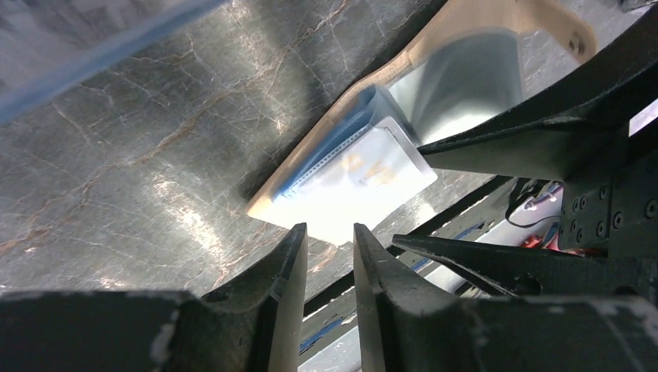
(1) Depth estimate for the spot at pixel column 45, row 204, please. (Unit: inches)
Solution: approx. 4.3 inches
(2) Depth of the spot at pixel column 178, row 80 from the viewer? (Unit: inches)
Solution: approx. 4.2 inches
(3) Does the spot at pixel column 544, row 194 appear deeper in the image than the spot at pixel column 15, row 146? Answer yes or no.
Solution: yes
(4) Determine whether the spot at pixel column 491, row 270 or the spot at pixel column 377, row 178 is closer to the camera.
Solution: the spot at pixel column 491, row 270
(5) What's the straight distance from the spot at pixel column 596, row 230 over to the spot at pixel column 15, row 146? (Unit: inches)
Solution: approx. 7.8 inches
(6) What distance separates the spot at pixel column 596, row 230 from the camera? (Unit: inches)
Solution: approx. 5.2 inches
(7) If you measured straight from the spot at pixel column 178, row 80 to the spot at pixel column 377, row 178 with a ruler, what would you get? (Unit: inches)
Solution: approx. 4.2 inches
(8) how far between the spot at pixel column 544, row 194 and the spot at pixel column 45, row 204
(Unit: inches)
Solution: approx. 20.0 inches
